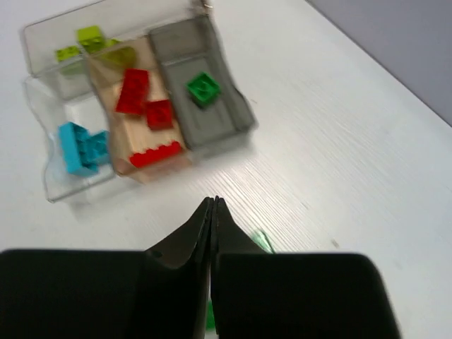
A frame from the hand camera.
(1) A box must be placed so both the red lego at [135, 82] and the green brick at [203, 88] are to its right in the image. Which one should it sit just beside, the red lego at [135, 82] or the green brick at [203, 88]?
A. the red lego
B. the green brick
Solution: A
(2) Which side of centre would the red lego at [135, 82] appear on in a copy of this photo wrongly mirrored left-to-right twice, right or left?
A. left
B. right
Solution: A
